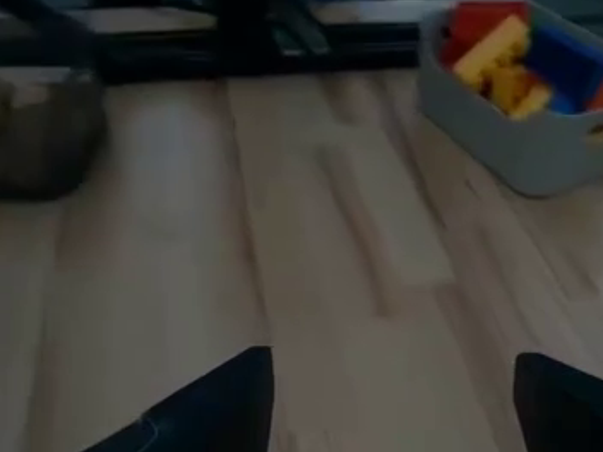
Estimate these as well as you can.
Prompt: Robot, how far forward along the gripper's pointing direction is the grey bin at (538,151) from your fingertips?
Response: 33.8 cm

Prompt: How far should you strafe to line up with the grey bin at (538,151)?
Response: right 13.6 cm

